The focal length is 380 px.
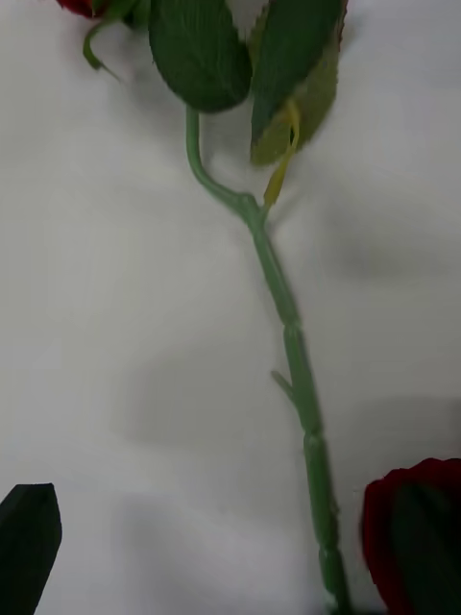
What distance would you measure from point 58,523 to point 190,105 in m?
0.12

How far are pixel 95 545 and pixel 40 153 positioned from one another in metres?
0.15

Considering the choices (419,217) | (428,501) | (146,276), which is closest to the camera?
(428,501)

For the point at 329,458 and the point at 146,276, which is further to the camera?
the point at 146,276

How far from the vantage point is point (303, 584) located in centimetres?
11.4

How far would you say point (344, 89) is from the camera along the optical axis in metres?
0.12

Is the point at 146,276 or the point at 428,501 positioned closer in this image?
the point at 428,501

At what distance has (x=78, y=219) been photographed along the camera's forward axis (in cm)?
14.7

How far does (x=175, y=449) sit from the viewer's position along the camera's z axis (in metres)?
0.13

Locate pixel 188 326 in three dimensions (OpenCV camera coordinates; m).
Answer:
(-0.014, 0.006, 0.131)

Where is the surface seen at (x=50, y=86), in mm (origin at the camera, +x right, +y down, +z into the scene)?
(-75, -94, 157)

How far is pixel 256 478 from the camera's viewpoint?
4.75 inches

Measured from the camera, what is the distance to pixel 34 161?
156 millimetres

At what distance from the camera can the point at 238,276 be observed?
0.13m

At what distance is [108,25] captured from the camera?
149mm

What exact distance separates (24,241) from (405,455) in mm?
159

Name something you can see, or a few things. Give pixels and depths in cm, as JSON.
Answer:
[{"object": "thin green rose stem", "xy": [293, 356], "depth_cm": 12.0}]

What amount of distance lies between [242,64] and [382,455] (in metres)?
0.11
